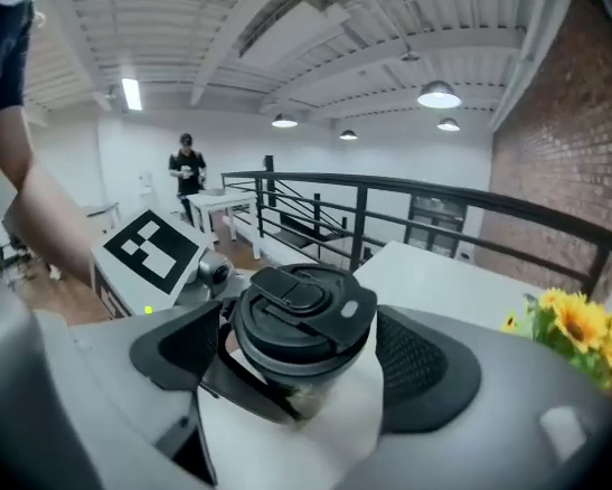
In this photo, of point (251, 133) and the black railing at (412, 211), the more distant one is the black railing at (412, 211).
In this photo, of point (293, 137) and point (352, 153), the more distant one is point (352, 153).
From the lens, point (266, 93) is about 2.97 meters away.
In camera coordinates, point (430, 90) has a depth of 1.07 meters.
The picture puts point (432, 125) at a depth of 3.23 meters.
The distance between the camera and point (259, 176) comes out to 1.76 meters.
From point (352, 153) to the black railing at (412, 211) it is 2.71 meters.
